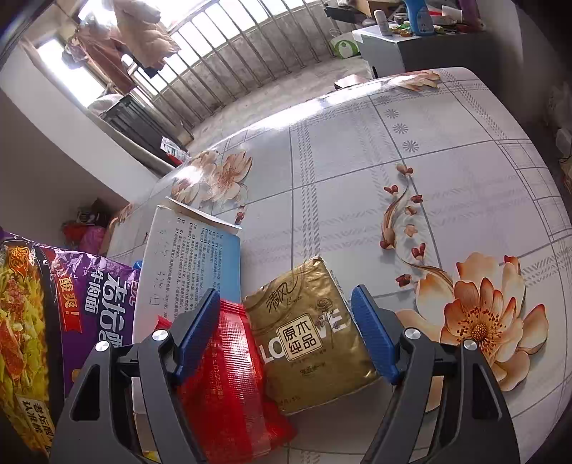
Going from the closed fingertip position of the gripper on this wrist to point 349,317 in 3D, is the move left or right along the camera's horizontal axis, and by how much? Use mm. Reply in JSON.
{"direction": "right", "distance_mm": 31}

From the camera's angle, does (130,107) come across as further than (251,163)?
Yes

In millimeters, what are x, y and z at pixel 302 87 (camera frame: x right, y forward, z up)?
(136, 1359, 1096)

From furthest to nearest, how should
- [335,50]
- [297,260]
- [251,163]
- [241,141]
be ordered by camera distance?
[335,50]
[241,141]
[251,163]
[297,260]

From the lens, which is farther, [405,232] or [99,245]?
[99,245]

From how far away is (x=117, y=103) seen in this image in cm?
104.7

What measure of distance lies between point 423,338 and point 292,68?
2233 millimetres

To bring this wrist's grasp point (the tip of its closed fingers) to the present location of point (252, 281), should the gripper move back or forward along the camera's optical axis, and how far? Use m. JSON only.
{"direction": "forward", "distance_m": 0.041}

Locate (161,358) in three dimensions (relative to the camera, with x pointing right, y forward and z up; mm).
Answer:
(-43, 60, -43)

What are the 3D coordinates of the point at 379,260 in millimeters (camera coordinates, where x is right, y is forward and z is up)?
(61, 130, -16)

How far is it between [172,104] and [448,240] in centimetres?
257.0

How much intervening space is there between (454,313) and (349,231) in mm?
91

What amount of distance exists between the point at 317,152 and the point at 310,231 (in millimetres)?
84

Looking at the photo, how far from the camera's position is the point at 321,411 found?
0.333 feet

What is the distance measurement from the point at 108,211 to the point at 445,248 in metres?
1.53

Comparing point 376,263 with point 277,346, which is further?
point 376,263

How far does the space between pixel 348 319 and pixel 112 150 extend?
145.4 cm

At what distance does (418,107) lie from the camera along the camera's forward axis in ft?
0.54

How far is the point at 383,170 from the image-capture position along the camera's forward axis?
6.15 inches

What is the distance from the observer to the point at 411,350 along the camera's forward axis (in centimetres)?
6.2

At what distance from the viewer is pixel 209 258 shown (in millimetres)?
150

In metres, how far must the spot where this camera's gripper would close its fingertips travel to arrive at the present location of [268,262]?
0.05

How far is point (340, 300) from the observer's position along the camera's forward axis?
108 millimetres

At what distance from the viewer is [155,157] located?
1226 mm

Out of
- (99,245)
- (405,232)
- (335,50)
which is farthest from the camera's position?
(335,50)

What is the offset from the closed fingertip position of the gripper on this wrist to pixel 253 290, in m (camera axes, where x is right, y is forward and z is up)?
(-0.025, 0.037, -0.006)

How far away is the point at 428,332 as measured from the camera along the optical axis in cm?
9.6
